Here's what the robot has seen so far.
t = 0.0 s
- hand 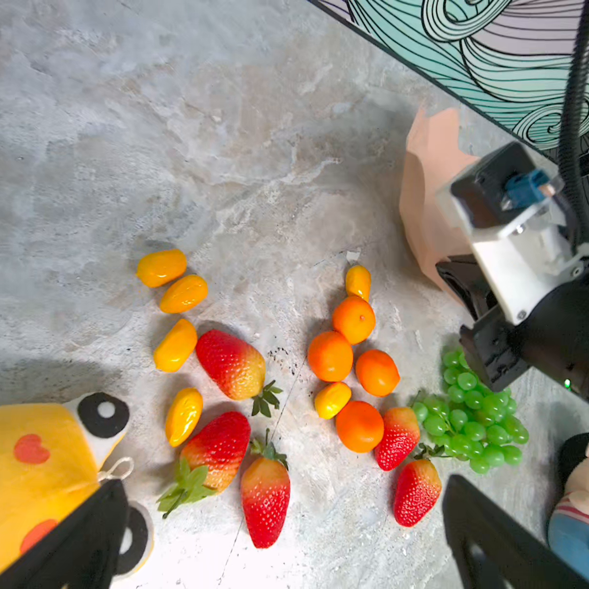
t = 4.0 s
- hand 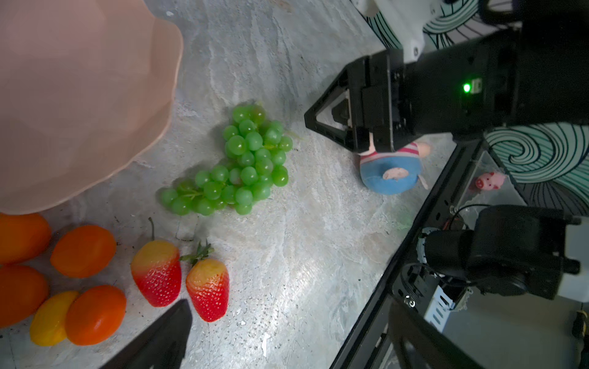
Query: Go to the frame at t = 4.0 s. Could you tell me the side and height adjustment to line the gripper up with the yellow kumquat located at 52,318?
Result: 19.4 centimeters left and 7.6 centimeters down
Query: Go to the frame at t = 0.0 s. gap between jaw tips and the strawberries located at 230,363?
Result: about 16.3 centimeters
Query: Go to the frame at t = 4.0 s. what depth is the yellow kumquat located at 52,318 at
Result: about 16.9 centimeters
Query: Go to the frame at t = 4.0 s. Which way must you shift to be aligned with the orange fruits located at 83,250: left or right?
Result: left
